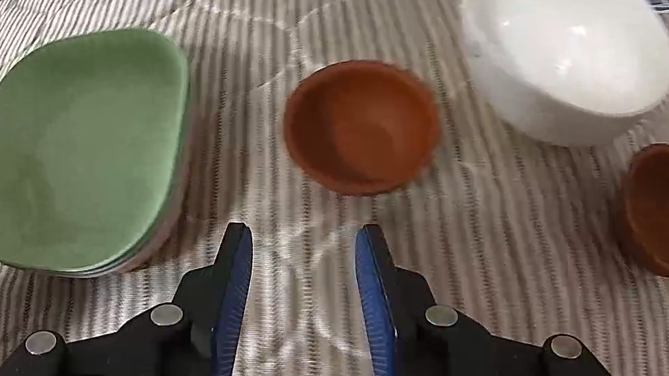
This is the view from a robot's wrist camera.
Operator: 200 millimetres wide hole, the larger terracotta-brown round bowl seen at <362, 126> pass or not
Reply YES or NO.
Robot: YES
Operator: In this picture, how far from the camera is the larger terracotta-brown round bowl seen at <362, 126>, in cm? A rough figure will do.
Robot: 21
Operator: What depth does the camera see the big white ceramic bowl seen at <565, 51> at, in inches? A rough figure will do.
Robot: 8
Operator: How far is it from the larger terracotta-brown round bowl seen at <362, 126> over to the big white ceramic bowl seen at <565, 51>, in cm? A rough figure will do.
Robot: 13
